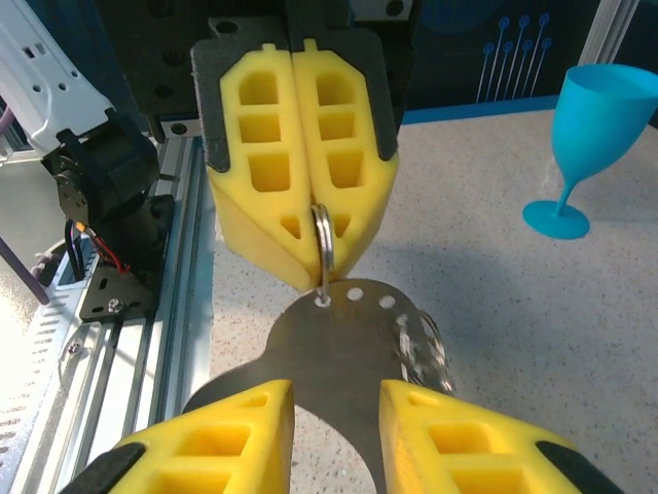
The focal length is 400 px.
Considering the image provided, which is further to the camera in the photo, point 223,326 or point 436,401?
point 223,326

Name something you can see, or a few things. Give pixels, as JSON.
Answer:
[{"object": "keyring", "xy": [410, 355]}]

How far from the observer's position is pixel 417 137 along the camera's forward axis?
25.52 inches

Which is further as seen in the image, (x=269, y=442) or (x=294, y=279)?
(x=294, y=279)

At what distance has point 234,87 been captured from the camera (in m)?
0.105

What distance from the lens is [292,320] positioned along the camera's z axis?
0.374 feet

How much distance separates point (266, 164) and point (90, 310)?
364 millimetres

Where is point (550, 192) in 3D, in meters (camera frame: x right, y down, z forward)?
(0.289, -0.077, 0.526)

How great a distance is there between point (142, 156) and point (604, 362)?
450 millimetres

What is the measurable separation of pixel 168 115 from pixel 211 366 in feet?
0.831

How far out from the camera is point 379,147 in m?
0.109

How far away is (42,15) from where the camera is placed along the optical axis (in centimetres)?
54.6

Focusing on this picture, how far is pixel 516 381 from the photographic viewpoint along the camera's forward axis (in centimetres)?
33.0

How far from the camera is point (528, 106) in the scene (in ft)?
2.437

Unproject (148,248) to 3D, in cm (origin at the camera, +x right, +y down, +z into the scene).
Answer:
(-19.5, -0.3, 42.9)

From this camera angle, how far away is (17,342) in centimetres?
37.2

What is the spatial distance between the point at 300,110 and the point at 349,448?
10.26 inches

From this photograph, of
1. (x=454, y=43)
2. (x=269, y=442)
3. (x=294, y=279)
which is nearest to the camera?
(x=269, y=442)
